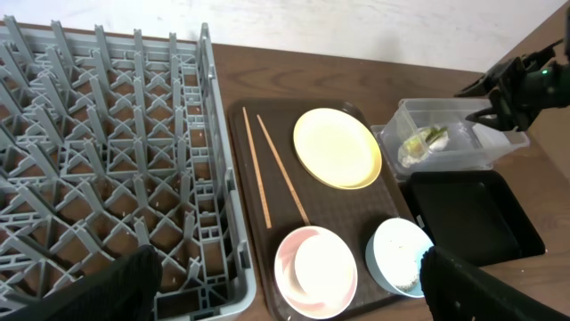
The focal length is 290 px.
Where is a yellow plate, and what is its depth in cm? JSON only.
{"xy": [337, 148], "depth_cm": 57.7}
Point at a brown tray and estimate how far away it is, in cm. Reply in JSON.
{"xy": [349, 212], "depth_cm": 51.0}
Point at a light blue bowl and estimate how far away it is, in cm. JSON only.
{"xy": [396, 228], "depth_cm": 49.0}
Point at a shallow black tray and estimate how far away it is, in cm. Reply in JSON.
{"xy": [466, 209], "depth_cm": 60.5}
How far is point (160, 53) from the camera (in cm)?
54.1
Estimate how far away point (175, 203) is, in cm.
41.9
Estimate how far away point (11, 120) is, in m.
0.403
